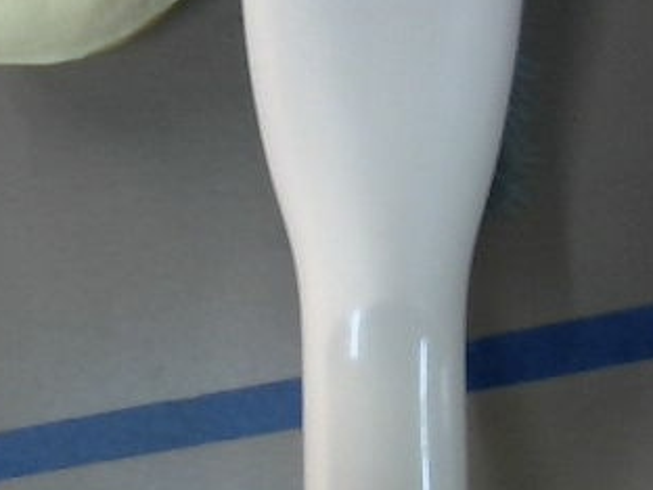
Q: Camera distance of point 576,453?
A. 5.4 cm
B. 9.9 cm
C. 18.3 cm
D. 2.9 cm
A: C
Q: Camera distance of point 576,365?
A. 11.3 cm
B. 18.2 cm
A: B
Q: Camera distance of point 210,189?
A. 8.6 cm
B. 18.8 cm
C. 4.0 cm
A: B
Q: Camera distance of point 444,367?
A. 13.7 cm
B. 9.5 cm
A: A
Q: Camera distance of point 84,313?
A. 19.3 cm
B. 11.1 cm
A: A
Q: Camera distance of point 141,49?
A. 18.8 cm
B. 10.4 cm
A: A
